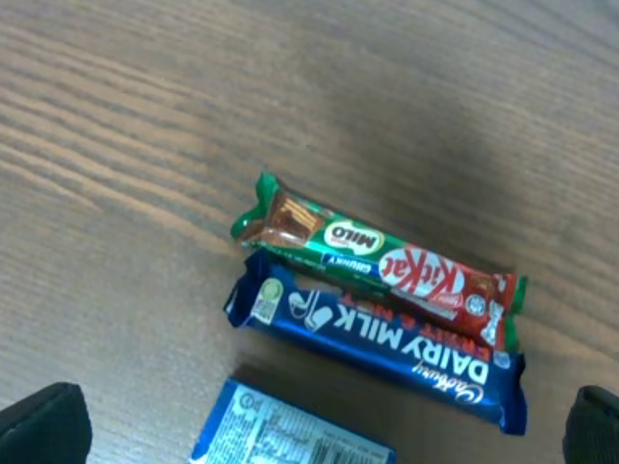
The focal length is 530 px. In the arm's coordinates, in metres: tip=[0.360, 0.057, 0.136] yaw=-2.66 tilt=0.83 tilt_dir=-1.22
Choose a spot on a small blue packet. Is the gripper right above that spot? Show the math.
Small blue packet: pixel (292, 450)
Where the gripper would land: (275, 421)
Offset right in the picture ≈ 0.008 m
Offset up in the picture ≈ -0.011 m
Picture right, in the arm's axes = (cos(yaw), sin(yaw)) = (cos(-2.66), sin(-2.66)) = (-0.886, -0.463)
Picture up, in the arm's axes = (-sin(yaw), cos(yaw)) = (0.463, -0.886)
Move = offset right × picture right + offset up × picture up = 0.008 × (-0.886, -0.463) + (-0.011) × (0.463, -0.886) = (-0.012, 0.006) m
New position = tip + move = (0.360, 0.057) + (-0.012, 0.006) = (0.348, 0.063) m
Length of the move = √((-0.012)² + 0.006²) = 0.013 m
Lined up (within 0.02 m)? 0.013 < 0.02, so yes
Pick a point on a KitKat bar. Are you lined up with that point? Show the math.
KitKat bar: pixel (386, 266)
Where the gripper would land: (275, 421)
Offset right in the picture ≈ 0.047 m
Offset up in the picture ≈ 0.067 m
Picture right, in the arm's axes = (cos(yaw), sin(yaw)) = (cos(-2.66), sin(-2.66)) = (-0.886, -0.463)
Picture up, in the arm's axes = (-sin(yaw), cos(yaw)) = (0.463, -0.886)
Move = offset right × picture right + offset up × picture up = 0.047 × (-0.886, -0.463) + 0.067 × (0.463, -0.886) = (-0.011, -0.081) m
New position = tip + move = (0.360, 0.057) + (-0.011, -0.081) = (0.349, -0.024) m
Length of the move = √((-0.011)² + (-0.081)²) = 0.082 m
Lined up (within 0.02 m)? 0.082 ≥ 0.02, so no
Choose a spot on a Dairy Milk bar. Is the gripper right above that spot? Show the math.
Dairy Milk bar: pixel (378, 340)
Where the gripper would land: (275, 421)
Offset right in the picture ≈ 0.044 m
Offset up in the picture ≈ 0.034 m
Picture right, in the arm's axes = (cos(yaw), sin(yaw)) = (cos(-2.66), sin(-2.66)) = (-0.886, -0.463)
Picture up, in the arm's axes = (-sin(yaw), cos(yaw)) = (0.463, -0.886)
Move = offset right × picture right + offset up × picture up = 0.044 × (-0.886, -0.463) + 0.034 × (0.463, -0.886) = (-0.023, -0.050) m
New position = tip + move = (0.360, 0.057) + (-0.023, -0.050) = (0.337, 0.007) m
Length of the move = √((-0.023)² + (-0.050)²) = 0.055 m
Lined up (within 0.02 m)? 0.055 ≥ 0.02, so no
